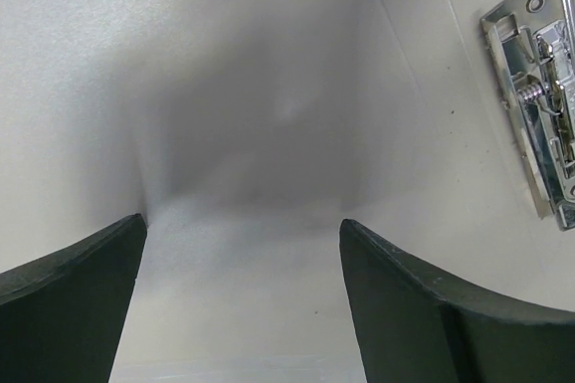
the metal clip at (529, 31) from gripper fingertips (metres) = 0.128
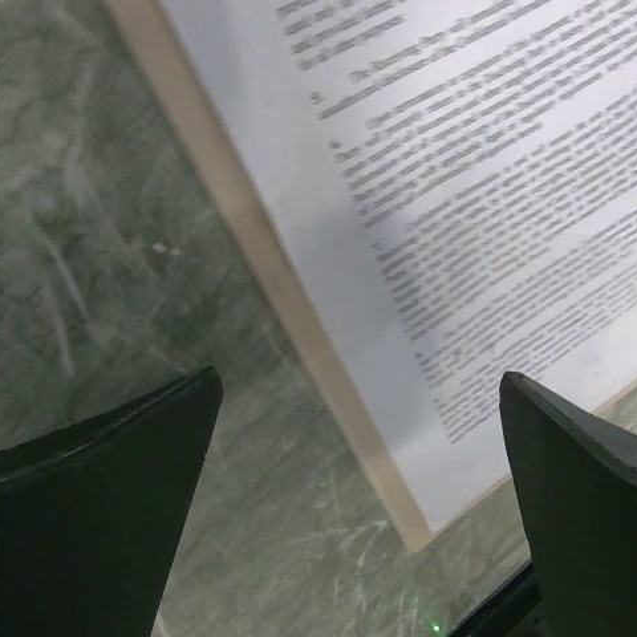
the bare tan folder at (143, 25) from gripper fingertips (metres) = 0.101
